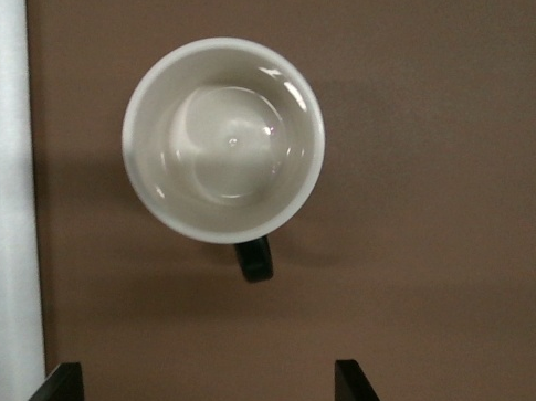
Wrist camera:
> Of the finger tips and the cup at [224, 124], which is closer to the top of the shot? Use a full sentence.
The cup at [224, 124] is nearer the top of the shot than the finger tips.
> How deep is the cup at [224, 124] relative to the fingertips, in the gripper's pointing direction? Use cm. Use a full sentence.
In the gripper's forward direction, the gap from the tips to the cup at [224, 124] measures 13.0 cm.
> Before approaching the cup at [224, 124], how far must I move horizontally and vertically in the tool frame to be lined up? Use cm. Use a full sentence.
The in-plane displacement from the gripper axis to the cup at [224, 124] amounts to 0.3 cm right and 10.3 cm up.
